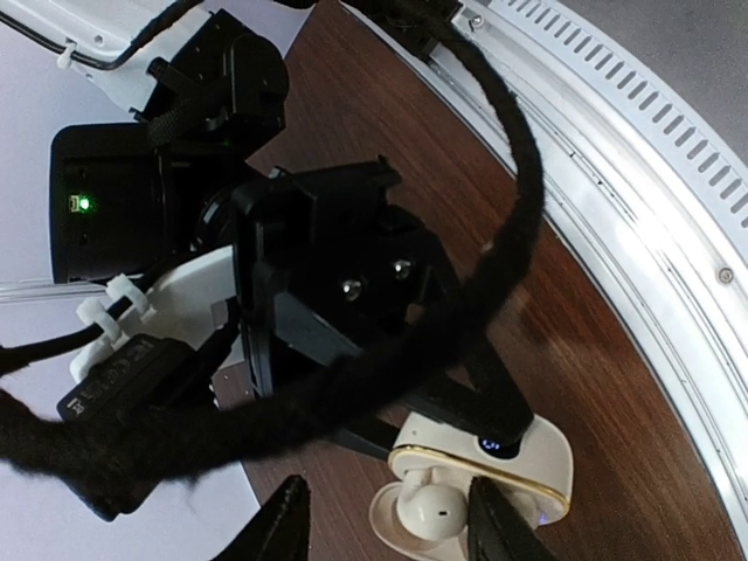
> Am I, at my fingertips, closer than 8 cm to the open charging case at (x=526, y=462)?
yes
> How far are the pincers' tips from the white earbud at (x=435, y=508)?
roughly 1.3 cm
